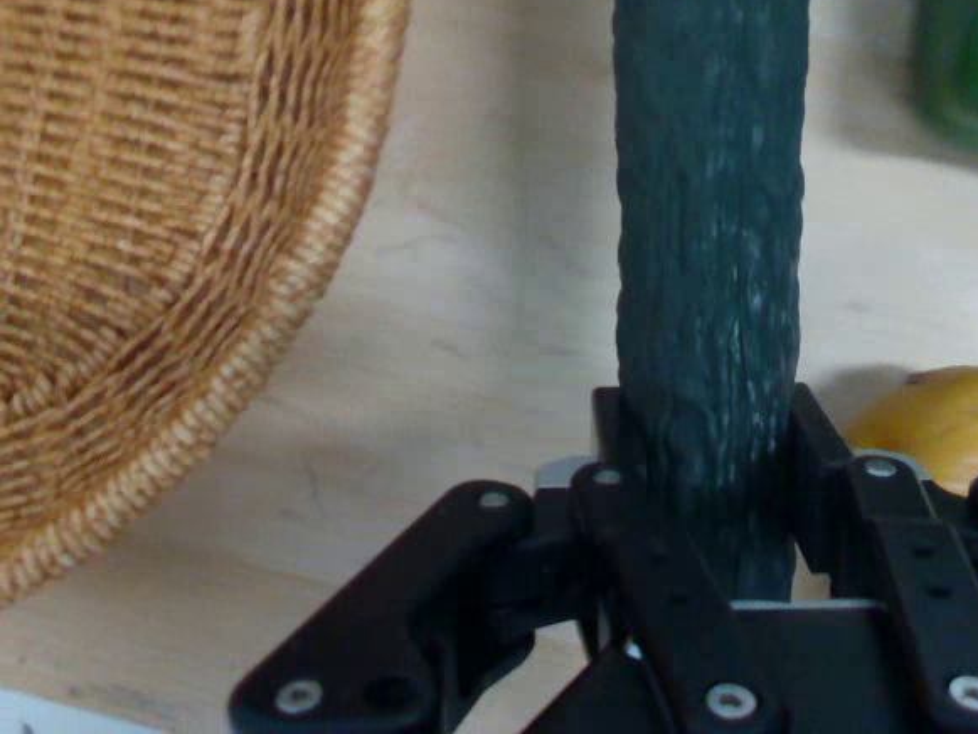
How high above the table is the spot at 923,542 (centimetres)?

14.4

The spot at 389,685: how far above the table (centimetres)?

15.8

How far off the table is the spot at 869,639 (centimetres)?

15.3

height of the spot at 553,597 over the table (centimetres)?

11.8

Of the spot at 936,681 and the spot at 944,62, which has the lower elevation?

spot at 944,62

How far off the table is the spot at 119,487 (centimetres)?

7.8

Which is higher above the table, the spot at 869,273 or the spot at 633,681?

spot at 633,681

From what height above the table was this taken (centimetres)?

26.7

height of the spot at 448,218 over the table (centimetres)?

0.0

